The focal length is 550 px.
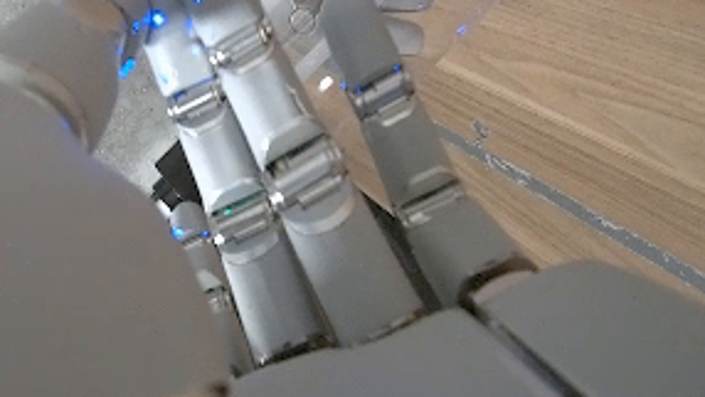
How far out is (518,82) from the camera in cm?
34.2

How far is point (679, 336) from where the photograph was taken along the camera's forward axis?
75 millimetres

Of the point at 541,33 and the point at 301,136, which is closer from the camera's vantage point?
the point at 301,136

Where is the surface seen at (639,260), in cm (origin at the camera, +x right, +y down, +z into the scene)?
(16.5, 3.6, 38.6)

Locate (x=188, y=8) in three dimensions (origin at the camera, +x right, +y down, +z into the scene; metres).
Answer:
(-0.036, -0.038, 0.114)

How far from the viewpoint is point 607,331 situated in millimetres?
76

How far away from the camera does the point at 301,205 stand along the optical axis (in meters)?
0.110

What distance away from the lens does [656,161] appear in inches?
12.11

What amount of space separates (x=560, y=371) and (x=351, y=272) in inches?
1.68

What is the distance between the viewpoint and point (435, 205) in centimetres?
11.7

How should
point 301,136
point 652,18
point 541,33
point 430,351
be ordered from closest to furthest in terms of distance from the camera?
point 430,351 → point 301,136 → point 652,18 → point 541,33

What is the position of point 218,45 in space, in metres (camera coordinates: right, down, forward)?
(-0.029, -0.030, 0.113)

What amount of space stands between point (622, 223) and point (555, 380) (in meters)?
0.321

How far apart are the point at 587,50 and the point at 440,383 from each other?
9.78 inches

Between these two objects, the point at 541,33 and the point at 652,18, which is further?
the point at 541,33

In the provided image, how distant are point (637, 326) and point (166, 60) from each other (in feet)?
0.311

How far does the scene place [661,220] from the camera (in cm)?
33.9

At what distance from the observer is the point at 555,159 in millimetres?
371

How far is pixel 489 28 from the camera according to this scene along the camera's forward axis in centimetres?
32.6

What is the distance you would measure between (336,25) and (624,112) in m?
0.208

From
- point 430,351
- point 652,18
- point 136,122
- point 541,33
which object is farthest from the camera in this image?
point 136,122

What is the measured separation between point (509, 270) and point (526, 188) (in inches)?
13.08
